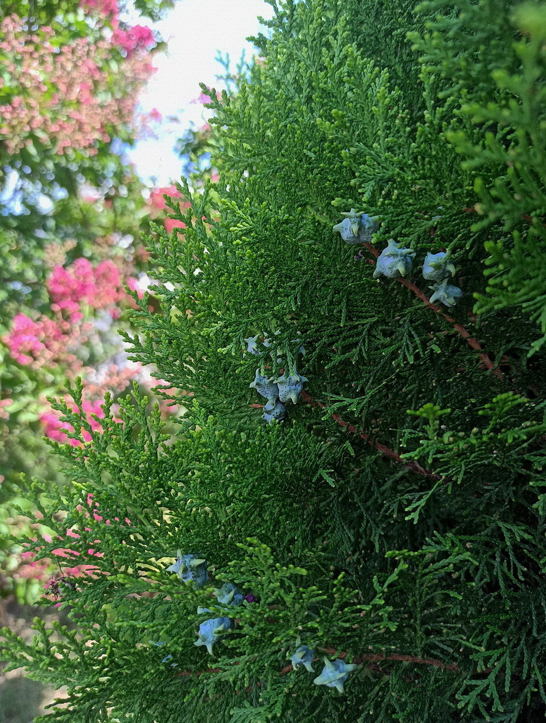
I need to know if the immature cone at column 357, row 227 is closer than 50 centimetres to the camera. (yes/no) Yes
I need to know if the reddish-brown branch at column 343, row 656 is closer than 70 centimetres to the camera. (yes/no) Yes
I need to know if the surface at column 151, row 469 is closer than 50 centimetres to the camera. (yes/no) Yes
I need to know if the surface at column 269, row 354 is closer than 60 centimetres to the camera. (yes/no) Yes
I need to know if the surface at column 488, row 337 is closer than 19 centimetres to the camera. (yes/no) No
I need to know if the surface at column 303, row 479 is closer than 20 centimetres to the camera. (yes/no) No
